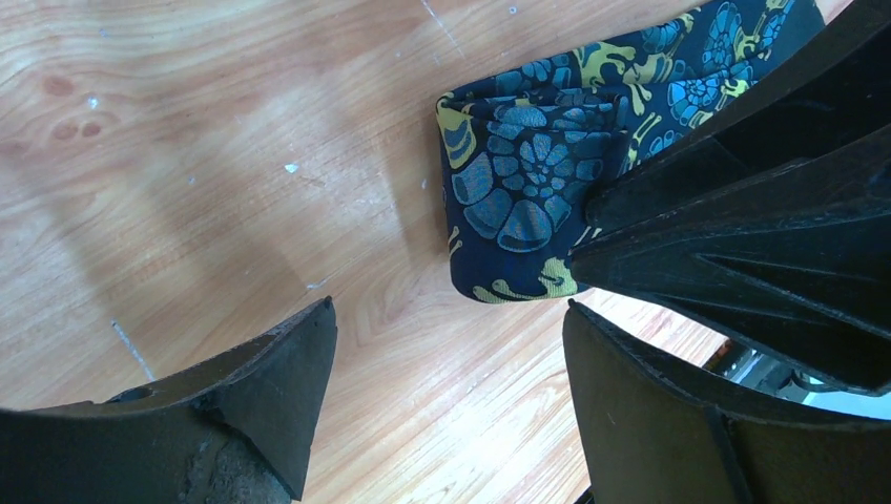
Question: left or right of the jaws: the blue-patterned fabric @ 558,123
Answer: right

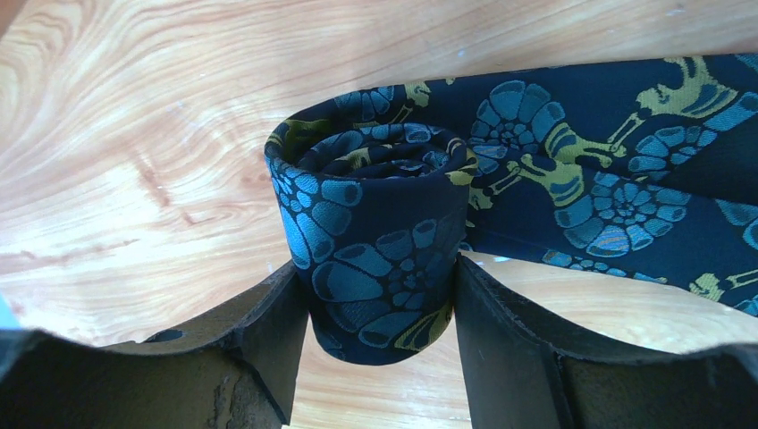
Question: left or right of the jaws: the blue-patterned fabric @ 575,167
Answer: right

